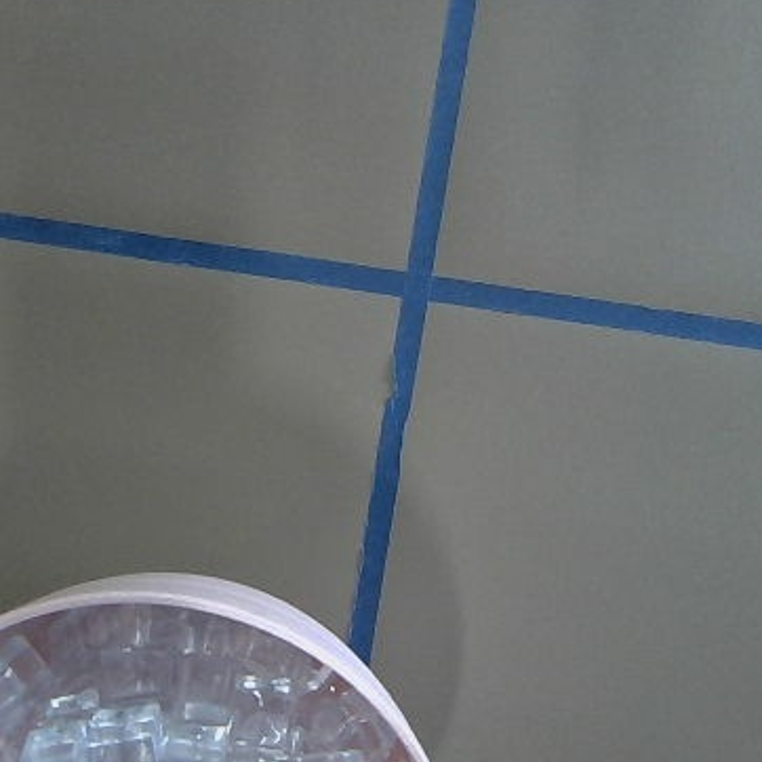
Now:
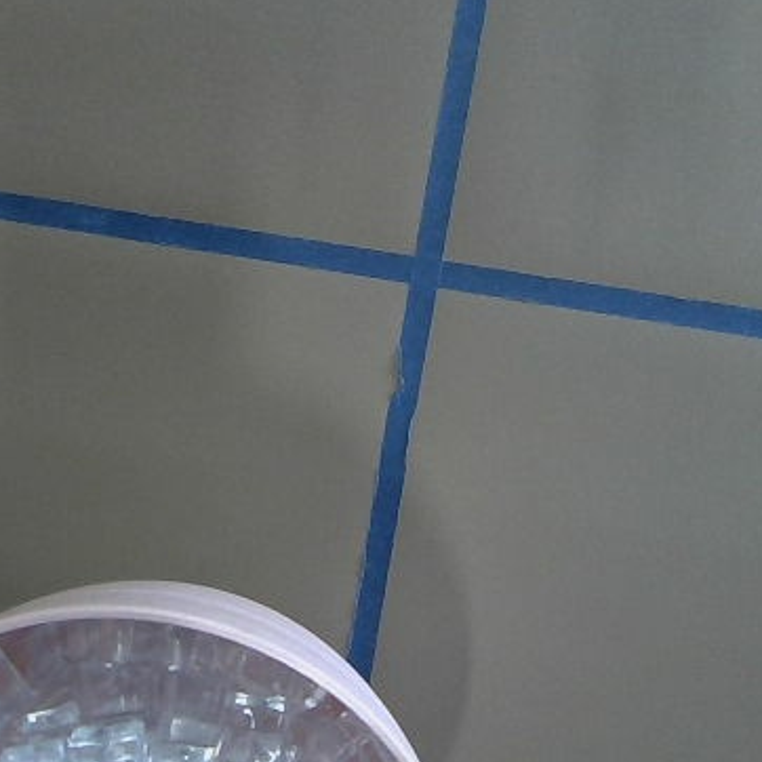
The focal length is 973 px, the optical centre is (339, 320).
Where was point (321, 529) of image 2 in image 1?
[321, 526]
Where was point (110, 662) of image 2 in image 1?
[129, 646]
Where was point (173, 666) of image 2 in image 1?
[187, 650]
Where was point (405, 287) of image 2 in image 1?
[398, 301]
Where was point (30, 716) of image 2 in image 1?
[53, 702]
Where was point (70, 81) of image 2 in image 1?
[86, 112]
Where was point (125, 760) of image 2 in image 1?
[143, 738]
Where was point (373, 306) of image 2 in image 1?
[369, 319]
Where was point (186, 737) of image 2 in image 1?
[199, 718]
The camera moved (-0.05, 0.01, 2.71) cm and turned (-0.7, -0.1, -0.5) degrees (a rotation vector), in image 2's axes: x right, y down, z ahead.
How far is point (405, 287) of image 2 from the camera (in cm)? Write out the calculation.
Same point in image 1: (398, 301)
Lens distortion: small
Corrected for the turn = (398, 301) rotated by (0.7, 0.1, 0.5) degrees = (400, 290)
Disparity in x = 400 - 405 = -5 px, too small to triangulate
Depth by eye ≈ 34.8 cm
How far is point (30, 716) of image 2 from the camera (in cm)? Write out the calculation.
Same point in image 1: (53, 702)
Lens distortion: small
Corrected for the turn = (53, 702) rotated by (0.7, 0.1, 0.5) degrees = (53, 686)
Disparity in y = 686 - 716 = -30 px
Pixels from centre = 686 - 320 = 366 px
Depth = (focal length · move down - pixels from centre · move ahead) / disparity = (973 · 0.01 - 366 · 2.71) / (-30) = (9.73 - 991.86) / (-30) = -982.13 / (-30) = 32.7 cm
